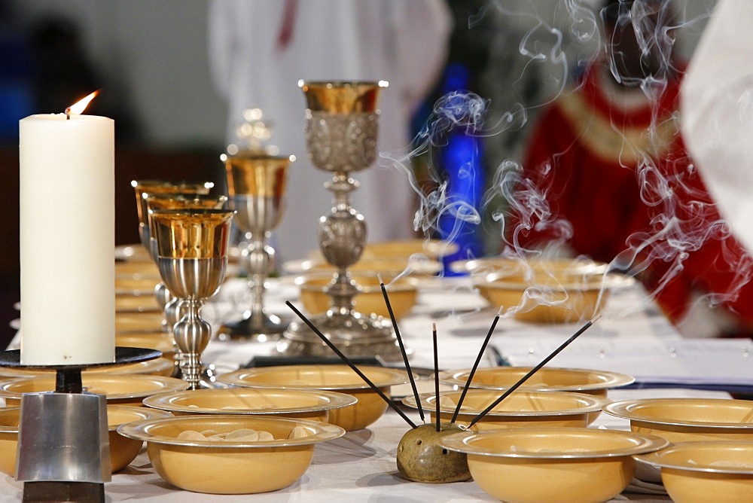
Operator: If you stretched a string from the black incense stick located at <401, 346> straight to the lit white candle located at <66, 240>, how long would it be? Roughly is fine.
Robot: 1ft
Operator: Is the camera more than 9ft away from the black incense stick located at <401, 346>? (yes/no)
Robot: no
Operator: Guess how far the yellow ceramic bowl located at <227, 453> is from the lens. Roughly is fine.
Robot: 4ft
Operator: Give me the depth of the spot at <101, 266>. Roughly is fine.
Robot: 4ft
Operator: Which lies at the greater depth: the lit white candle located at <66, 240> or the spot at <365, 128>?
Robot: the spot at <365, 128>
Operator: What is the direct line distance between the spot at <196, 291> and the yellow ceramic bowl located at <227, 453>? Roughly is fine.
Robot: 1ft
Operator: Estimate depth: the spot at <92, 156>. Roughly is fine.
Robot: 4ft
